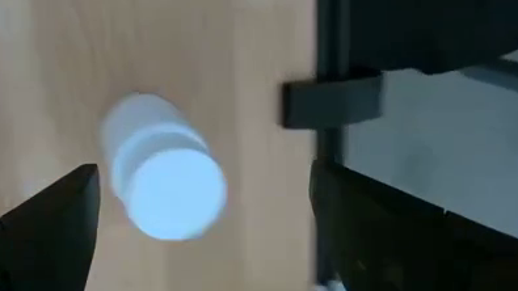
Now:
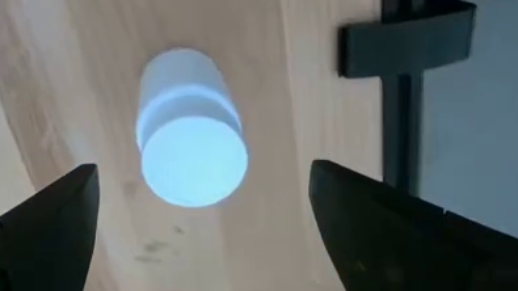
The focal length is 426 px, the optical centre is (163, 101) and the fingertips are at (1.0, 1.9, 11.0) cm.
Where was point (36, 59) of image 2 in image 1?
out of view
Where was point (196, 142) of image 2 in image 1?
[180, 175]
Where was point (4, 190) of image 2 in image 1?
out of view
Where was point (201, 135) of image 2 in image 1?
[185, 168]
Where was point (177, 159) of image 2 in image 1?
[162, 192]
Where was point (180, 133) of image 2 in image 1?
[166, 165]
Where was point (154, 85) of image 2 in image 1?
[124, 126]
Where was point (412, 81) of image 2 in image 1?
[339, 134]
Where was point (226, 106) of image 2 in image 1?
[201, 143]
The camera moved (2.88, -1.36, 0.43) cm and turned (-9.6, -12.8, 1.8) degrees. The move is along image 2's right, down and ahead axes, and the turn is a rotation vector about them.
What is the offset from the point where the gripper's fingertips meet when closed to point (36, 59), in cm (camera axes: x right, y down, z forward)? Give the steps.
In image 1: out of view, so can't triangulate
Depth ~ 20.3 cm
Right of the camera = (x - centre x) * depth / focal length = (36 - 163) * 20.3 / 426 = -6.1 cm
Down from the camera = (y - centre y) * depth / focal length = (59 - 101) * 20.3 / 426 = -2.0 cm
Offset = (right, down, depth) - fingertips = (-6.1, -2.0, 20.3) - (1.0, 1.9, 11.0) = (-7.1, -3.9, 9.3) cm
Between the fingers? no
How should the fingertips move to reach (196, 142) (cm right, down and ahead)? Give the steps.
In image 1: (180, 175)
Lens distortion: small
Without the rotation = (180, 175) rotated by (9.6, 12.8, -1.8) degrees = (278, 102)
Parallax in x = 278 - 196 = 82 px
Pixels from centre = 278 - 163 = 115 px
Depth = (focal length * move right - pixels from centre * move ahead) / parallax = (426 * 2.88 - 115 * 0.43) / 82 = (1226.88 - 49.45) / 82 = 1177.43 / 82 = 14.4 cm
Right of the camera = (x - centre x) * depth / focal length = (196 - 163) * 14.4 / 426 = 1.1 cm
Down from the camera = (y - centre y) * depth / focal length = (142 - 101) * 14.4 / 426 = 1.4 cm
Offset = (right, down, depth) - fingertips = (1.1, 1.4, 14.4) - (1.0, 1.9, 11.0) = (0.1, -0.5, 3.4) cm
Between the fingers? no
